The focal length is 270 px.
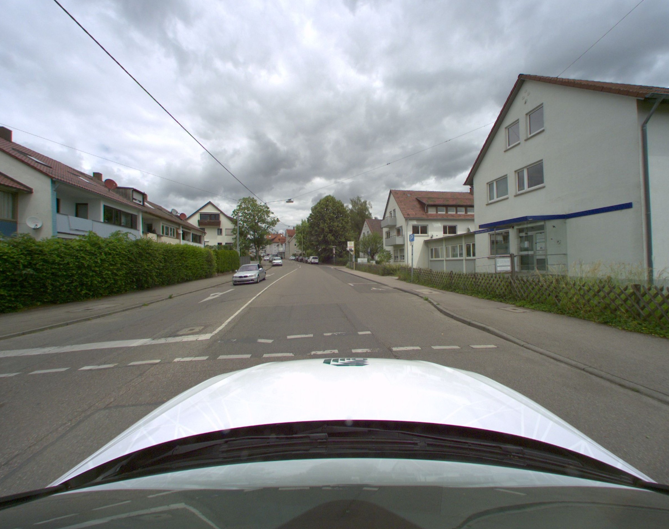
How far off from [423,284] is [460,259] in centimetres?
1468

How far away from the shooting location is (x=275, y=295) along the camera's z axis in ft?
37.9

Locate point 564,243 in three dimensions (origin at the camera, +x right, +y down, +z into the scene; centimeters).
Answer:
(1043, -94, 1193)

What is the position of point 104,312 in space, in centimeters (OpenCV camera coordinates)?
(-804, 163, 977)

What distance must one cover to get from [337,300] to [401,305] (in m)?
2.43

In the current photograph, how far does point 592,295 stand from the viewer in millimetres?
5973

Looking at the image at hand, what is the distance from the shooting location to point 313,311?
7943 millimetres

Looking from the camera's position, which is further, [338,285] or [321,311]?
[338,285]

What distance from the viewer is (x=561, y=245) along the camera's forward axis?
12.1 metres

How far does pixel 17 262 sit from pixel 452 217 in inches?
1391

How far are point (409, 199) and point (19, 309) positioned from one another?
35.0 meters

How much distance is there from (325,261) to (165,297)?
54308mm

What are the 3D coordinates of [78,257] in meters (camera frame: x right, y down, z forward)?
(-10.71, -0.31, 11.63)

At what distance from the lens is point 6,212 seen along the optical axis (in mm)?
15029

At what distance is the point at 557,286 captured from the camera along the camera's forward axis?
22.3ft

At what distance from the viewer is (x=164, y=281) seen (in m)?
17.8

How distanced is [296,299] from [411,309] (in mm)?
4402

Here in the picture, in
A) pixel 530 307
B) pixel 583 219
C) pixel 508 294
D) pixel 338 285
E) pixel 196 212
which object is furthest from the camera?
pixel 196 212

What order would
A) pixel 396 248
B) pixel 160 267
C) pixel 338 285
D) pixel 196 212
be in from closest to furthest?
1. pixel 338 285
2. pixel 160 267
3. pixel 396 248
4. pixel 196 212

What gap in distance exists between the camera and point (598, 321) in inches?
226

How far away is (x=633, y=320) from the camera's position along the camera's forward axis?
5.19 meters

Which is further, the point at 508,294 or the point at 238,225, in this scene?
the point at 238,225
